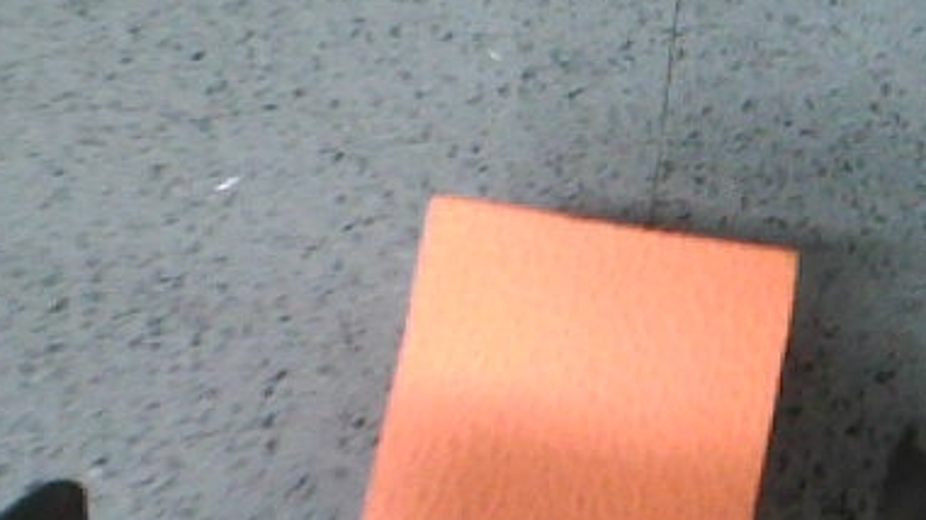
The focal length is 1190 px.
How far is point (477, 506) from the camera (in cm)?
18.5
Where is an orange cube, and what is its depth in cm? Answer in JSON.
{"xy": [586, 387], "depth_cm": 18.8}
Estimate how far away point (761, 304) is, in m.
0.189
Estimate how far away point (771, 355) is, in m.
0.186
